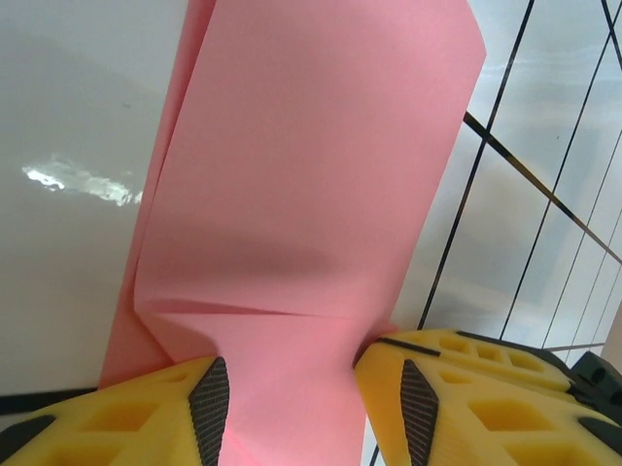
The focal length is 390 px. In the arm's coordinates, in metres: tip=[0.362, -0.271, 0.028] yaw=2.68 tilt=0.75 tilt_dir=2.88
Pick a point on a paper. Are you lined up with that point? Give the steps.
Paper: at (321, 112)
Spot straight below the gripper: (270, 342)
Error right in the picture ≈ 0.019 m
Error up in the picture ≈ 0.061 m
Picture right, in the arm's axes = (cos(yaw), sin(yaw)) = (cos(2.68), sin(2.68)) = (-0.895, 0.445)
Picture up, in the arm's axes = (-sin(yaw), cos(yaw)) = (-0.445, -0.895)
Move = error right × picture right + error up × picture up = 0.019 × (-0.895, 0.445) + 0.061 × (-0.445, -0.895) = (-0.044, -0.046) m
New position = tip + move = (0.362, -0.271) + (-0.044, -0.046) = (0.318, -0.317) m
Length of the move = √((-0.044)² + (-0.046)²) = 0.064 m
Lined up (within 0.02 m)? 0.064 ≥ 0.02, so no
